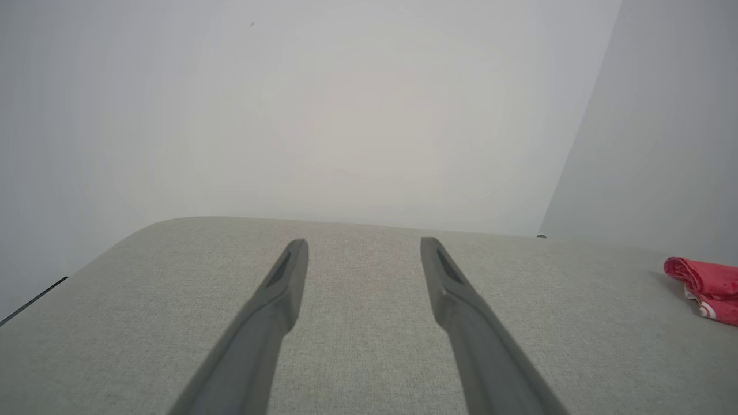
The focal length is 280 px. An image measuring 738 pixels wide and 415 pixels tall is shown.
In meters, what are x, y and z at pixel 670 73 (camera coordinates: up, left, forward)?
(0.298, -0.714, 0.620)

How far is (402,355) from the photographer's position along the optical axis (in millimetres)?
260

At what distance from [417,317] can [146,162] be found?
2.279ft

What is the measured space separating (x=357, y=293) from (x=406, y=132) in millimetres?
416

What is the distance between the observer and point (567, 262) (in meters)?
0.441

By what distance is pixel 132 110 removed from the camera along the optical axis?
588 mm

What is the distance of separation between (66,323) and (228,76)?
0.478m

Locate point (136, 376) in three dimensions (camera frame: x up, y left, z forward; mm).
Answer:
(-147, 192, 225)

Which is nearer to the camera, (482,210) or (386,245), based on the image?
(386,245)

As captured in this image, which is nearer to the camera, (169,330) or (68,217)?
(169,330)

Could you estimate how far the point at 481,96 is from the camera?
612 mm

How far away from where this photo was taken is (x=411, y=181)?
69.3cm

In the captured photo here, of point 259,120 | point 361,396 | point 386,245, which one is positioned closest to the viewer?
point 361,396

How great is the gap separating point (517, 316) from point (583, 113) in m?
0.575

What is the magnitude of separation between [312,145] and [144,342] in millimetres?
471

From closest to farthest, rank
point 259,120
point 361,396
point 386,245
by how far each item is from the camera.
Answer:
1. point 361,396
2. point 386,245
3. point 259,120

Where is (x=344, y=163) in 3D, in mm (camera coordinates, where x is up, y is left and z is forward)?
(84, 53, 665)

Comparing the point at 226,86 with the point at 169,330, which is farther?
the point at 226,86

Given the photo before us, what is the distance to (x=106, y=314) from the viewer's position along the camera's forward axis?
28.4cm

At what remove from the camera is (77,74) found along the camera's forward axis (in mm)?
546

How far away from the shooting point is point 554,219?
0.766 m

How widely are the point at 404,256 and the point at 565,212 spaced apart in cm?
59.6

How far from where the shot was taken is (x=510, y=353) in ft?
0.195
